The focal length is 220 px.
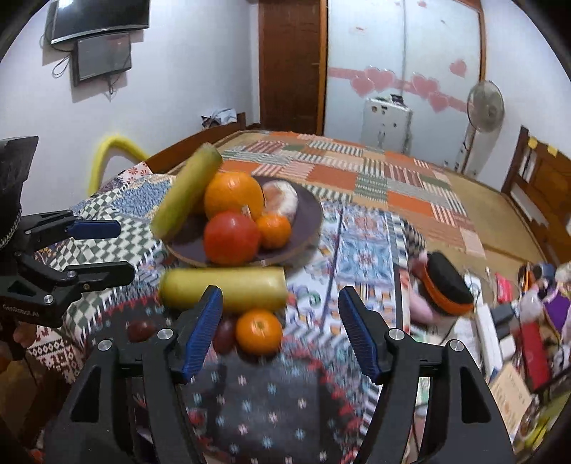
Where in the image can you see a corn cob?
(225, 289)

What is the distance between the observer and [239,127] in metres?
1.321

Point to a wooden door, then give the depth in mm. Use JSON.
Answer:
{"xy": [291, 64], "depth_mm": 2041}

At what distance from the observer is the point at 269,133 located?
4.134 ft

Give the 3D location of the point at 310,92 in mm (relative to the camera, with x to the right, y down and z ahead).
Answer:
(378, -1703, 2196)

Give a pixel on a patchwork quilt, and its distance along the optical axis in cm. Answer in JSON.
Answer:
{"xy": [375, 186], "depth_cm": 75.7}

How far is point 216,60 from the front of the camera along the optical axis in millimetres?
1589

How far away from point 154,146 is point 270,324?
1685mm

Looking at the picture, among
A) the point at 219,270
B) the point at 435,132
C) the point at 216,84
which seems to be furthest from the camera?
the point at 216,84

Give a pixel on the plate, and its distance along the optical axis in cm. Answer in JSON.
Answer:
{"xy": [307, 228], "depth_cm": 23.5}

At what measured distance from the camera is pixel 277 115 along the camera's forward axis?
2538 millimetres

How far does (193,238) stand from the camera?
237 mm

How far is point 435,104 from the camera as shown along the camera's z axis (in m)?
1.308

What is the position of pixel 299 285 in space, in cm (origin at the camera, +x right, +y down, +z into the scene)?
(2.0, 4.5, 20.4)

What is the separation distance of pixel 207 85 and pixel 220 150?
120.3 cm

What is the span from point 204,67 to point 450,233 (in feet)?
7.172

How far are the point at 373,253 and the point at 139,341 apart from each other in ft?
0.820

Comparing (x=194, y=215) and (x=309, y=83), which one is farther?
(x=309, y=83)

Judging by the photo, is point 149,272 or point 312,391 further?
point 149,272

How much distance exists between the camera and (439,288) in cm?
30.3

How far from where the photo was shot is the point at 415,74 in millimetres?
1228
